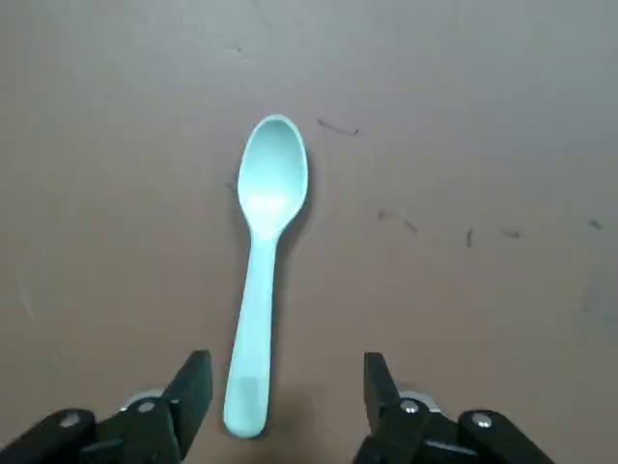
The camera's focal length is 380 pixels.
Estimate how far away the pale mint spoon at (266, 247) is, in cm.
18.0
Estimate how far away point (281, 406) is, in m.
0.187
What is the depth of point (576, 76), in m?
0.166
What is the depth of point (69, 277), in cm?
19.7
